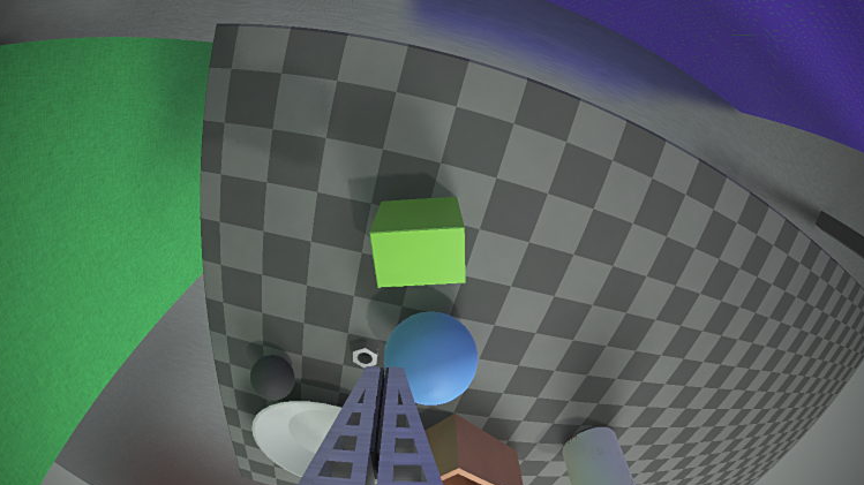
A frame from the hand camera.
Is the ball seen at (272, 377) leftwards compared to the claw?
yes
Determine the vertical component, in the gripper camera image, of the ball seen at (272, 377)'s offset from the gripper's pointing line. (in cm)
down 12.0 cm
Q: fingertip offset to the plate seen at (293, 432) in gripper frame in cm?
left 12.9 cm, down 23.7 cm and forward 14.6 cm
The gripper must shift which way to line up with the bin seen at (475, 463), left or right?
right
In a straight line, how far is the nut from the fingertips in cm?
19.1 cm
wrist cam says up or down from the tool axis for the bin?
down
The ball seen at (272, 377): still ahead of the fingertips after they advance 7 cm in the direction they face?
yes
